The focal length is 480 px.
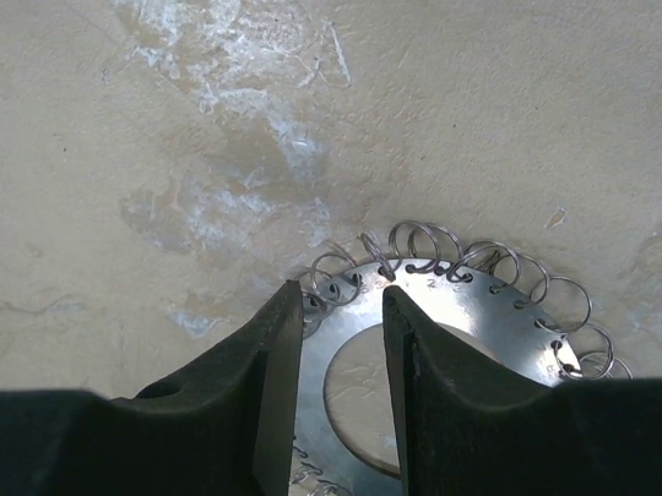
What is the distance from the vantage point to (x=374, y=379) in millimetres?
223

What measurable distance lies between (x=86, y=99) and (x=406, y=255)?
0.501 feet

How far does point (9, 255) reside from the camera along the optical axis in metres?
0.245

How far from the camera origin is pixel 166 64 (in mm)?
194

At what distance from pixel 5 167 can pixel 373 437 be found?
0.218m

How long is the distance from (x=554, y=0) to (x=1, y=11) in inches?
8.66

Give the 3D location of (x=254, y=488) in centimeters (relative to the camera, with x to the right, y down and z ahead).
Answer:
(-1.2, 3.9, 7.8)

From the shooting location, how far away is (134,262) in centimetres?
23.0

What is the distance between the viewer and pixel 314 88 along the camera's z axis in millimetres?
185

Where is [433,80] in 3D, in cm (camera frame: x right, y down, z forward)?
(3.8, -6.2, 17.5)

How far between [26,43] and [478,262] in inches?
8.35

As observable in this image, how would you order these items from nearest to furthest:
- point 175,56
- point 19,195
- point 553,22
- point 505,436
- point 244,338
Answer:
1. point 505,436
2. point 244,338
3. point 553,22
4. point 175,56
5. point 19,195

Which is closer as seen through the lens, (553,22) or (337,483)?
(553,22)

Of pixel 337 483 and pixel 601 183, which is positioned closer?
pixel 601 183

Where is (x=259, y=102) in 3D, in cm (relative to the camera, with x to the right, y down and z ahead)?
(-2.9, -5.8, 19.1)

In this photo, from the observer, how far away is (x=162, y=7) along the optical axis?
187 millimetres

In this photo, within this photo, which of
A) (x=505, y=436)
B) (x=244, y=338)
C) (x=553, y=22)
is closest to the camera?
(x=505, y=436)

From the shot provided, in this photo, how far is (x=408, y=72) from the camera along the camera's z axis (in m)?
0.176

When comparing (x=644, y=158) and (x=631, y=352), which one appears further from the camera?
(x=631, y=352)

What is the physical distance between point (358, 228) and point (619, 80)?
4.28 inches

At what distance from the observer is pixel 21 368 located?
0.269 metres

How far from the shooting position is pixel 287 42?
18.1 cm

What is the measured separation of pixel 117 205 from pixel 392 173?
127 mm
